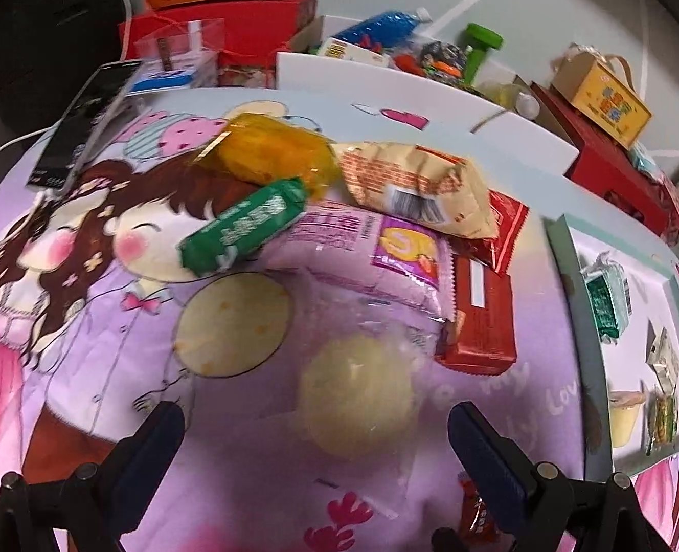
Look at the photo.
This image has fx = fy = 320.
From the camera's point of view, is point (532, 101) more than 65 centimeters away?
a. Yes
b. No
b

